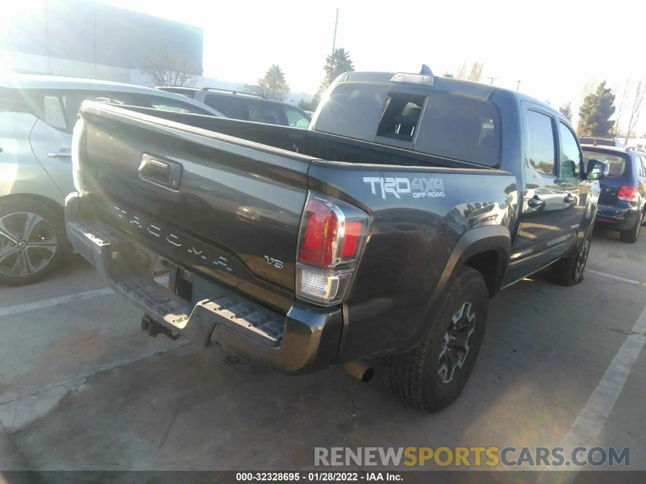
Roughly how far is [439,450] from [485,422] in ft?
1.49

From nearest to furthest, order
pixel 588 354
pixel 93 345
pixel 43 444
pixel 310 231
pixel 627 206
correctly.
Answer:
pixel 310 231
pixel 43 444
pixel 93 345
pixel 588 354
pixel 627 206

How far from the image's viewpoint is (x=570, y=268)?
221 inches

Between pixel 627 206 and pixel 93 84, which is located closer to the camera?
pixel 93 84

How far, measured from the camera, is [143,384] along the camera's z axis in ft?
9.75

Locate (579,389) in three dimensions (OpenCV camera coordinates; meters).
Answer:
(1.85, 1.07, 3.50)

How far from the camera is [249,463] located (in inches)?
95.6

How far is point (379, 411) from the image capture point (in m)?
2.99

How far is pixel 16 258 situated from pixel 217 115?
2.54 meters

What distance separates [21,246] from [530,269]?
4294 mm

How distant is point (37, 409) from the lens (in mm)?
2643

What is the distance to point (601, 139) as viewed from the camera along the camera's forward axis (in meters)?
18.5

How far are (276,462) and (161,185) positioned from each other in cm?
152

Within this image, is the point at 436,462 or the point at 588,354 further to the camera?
the point at 588,354

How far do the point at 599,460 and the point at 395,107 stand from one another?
9.15 ft

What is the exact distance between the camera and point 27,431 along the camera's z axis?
2477 mm

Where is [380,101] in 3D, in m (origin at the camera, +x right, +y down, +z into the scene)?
(0.47, -1.15, 3.97)

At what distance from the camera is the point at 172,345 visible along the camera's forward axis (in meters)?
3.46

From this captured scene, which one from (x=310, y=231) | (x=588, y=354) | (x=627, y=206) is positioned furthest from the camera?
(x=627, y=206)

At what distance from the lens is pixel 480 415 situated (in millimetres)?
3057

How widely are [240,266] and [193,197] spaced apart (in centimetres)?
41

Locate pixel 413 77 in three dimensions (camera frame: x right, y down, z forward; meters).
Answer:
(0.71, -1.30, 3.82)

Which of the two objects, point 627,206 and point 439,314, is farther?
point 627,206
